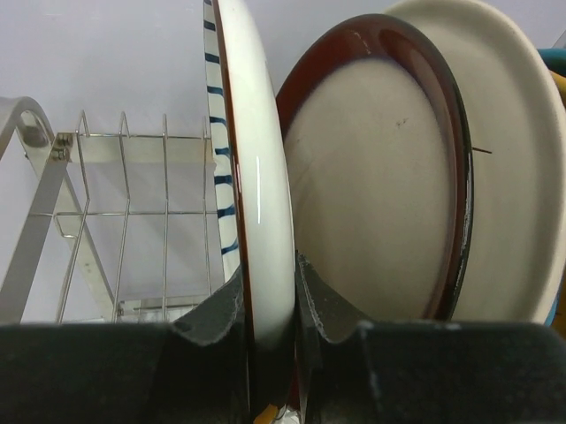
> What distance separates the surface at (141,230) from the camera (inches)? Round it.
Its depth is about 16 inches.
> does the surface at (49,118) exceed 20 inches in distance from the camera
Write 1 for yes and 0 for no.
0
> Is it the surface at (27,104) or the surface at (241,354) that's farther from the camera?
The surface at (27,104), I'd say.
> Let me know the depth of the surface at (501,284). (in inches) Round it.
Roughly 4 inches from the viewpoint.
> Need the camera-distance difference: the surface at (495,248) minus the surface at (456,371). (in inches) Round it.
Around 3 inches, I think.
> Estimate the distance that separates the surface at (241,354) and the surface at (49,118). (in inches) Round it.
My estimate is 11 inches.
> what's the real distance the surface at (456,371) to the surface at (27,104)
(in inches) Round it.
Roughly 10 inches.
